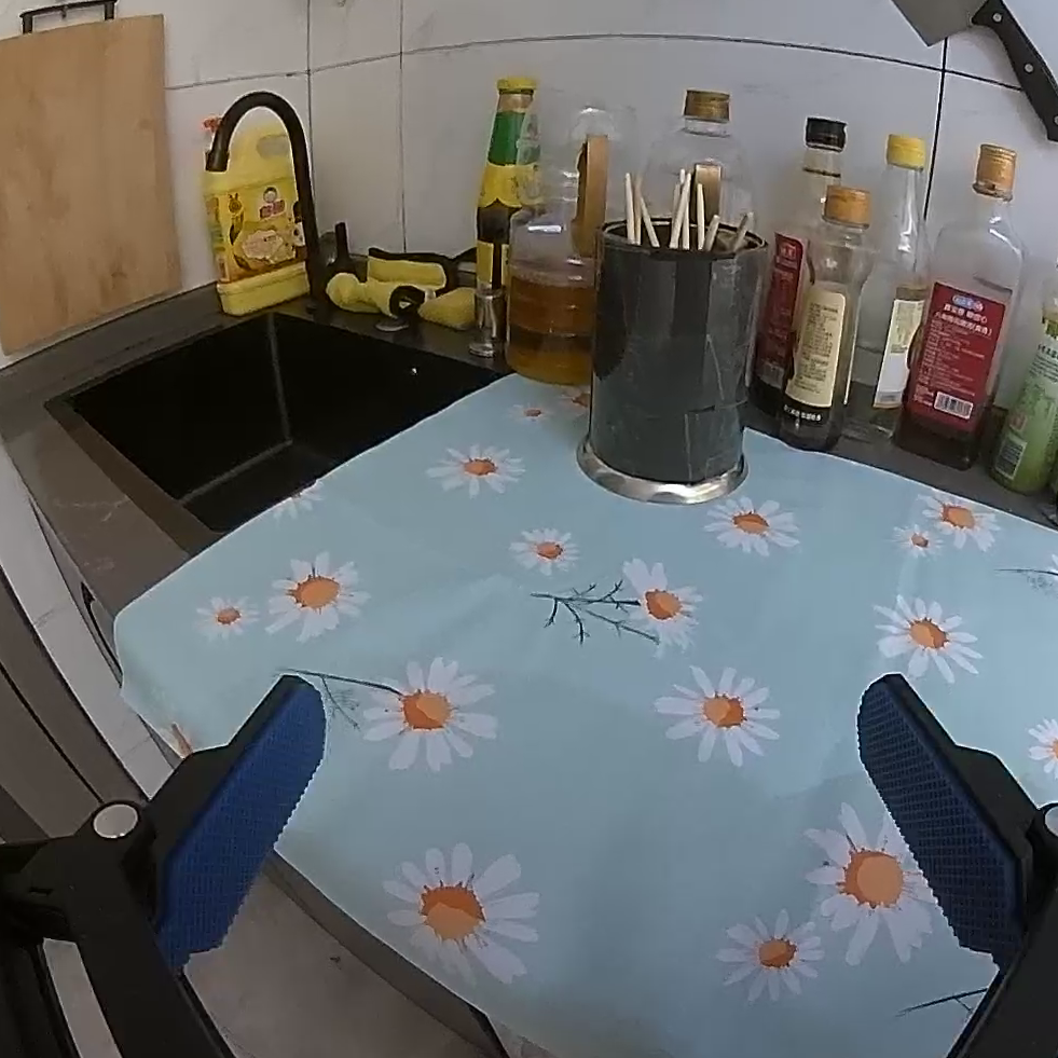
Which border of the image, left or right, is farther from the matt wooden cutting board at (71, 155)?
right
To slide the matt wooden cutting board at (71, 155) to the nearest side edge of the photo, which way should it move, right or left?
left
